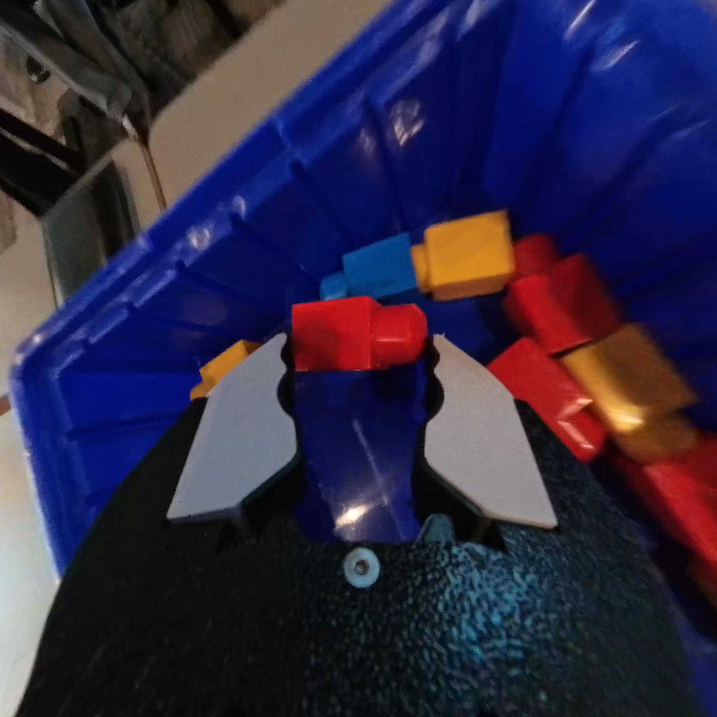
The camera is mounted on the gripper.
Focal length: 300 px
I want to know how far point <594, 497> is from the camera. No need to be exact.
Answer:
Somewhere near 6 centimeters.
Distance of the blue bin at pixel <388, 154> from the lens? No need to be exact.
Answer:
Maybe 13 centimeters.
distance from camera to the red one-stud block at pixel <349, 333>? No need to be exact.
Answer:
About 13 centimeters.
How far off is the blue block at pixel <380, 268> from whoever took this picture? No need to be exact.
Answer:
About 16 centimeters.
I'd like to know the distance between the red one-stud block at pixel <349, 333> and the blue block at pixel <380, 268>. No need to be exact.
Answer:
Somewhere around 5 centimeters.
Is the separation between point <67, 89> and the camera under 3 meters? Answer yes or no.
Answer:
Yes
